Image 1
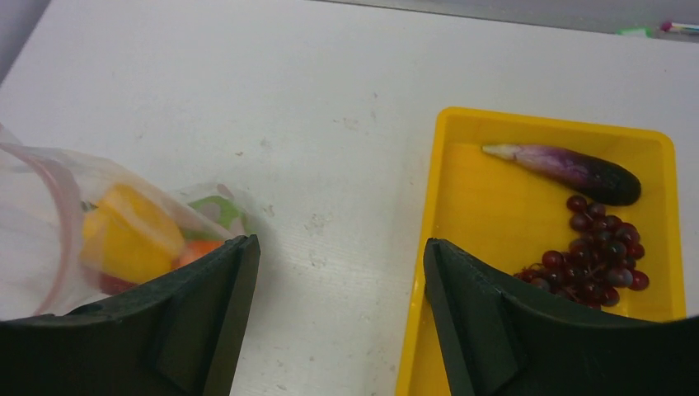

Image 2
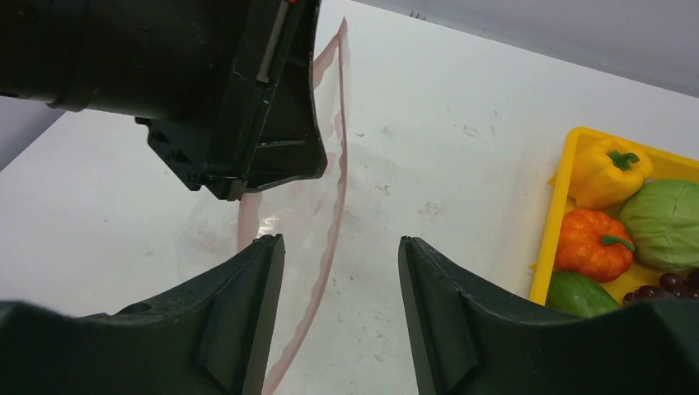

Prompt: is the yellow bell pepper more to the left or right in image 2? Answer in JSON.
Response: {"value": "right"}

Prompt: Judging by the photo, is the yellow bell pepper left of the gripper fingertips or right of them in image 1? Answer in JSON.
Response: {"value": "left"}

